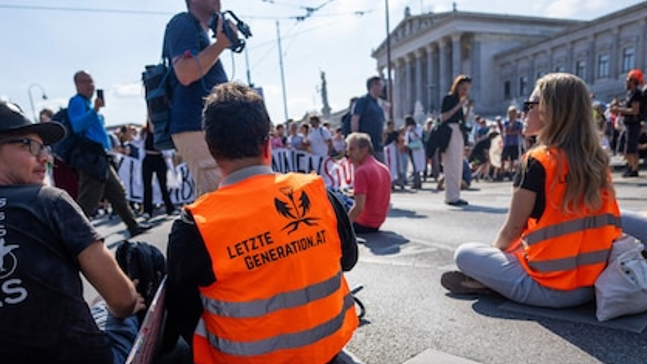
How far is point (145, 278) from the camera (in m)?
2.16
